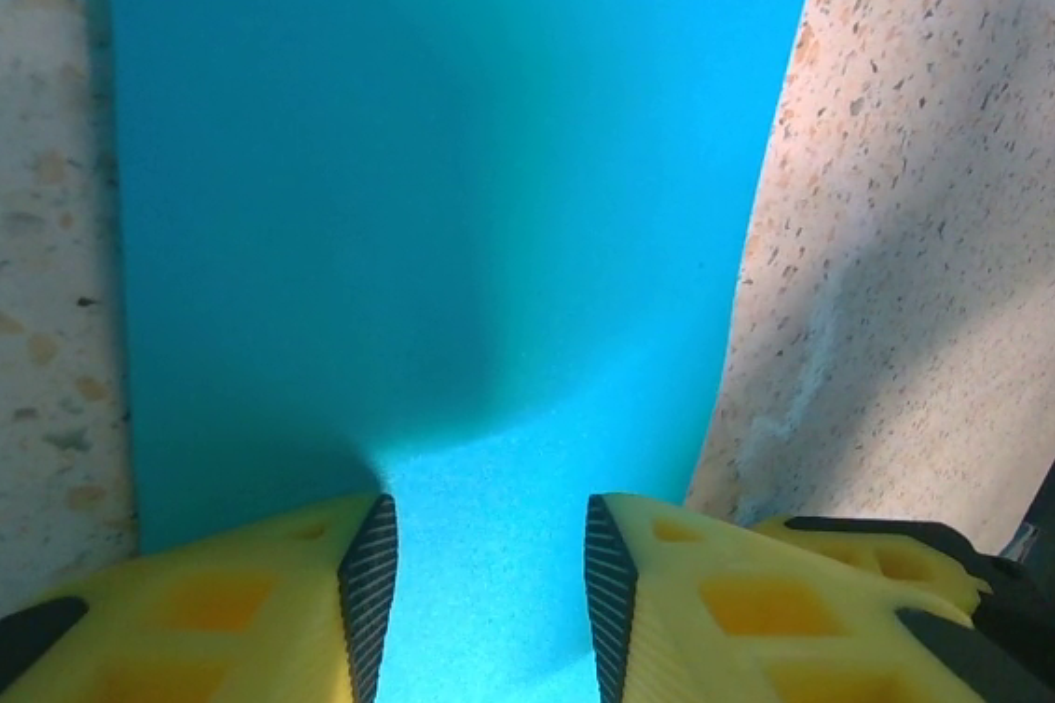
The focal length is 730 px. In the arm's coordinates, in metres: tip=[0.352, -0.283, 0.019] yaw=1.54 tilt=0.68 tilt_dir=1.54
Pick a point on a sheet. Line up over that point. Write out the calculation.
Sheet: pixel (440, 148)
Going straight down, the gripper lands at: (452, 491)
Error right in the picture ≈ 0.000 m
Error up in the picture ≈ 0.048 m
Picture right, in the arm's axes = (cos(yaw), sin(yaw)) = (cos(1.54), sin(1.54)) = (0.031, 1.000)
Picture up, in the arm's axes = (-sin(yaw), cos(yaw)) = (-1.000, 0.031)
Move = error right × picture right + error up × picture up = 0.000 × (0.031, 1.000) + 0.048 × (-1.000, 0.031) = (-0.048, 0.001) m
New position = tip + move = (0.352, -0.283) + (-0.048, 0.001) = (0.304, -0.282) m
Length of the move = √((-0.048)² + 0.001²) = 0.048 m
Lined up before moving (within 0.02 m)? 0.048 ≥ 0.02, so no
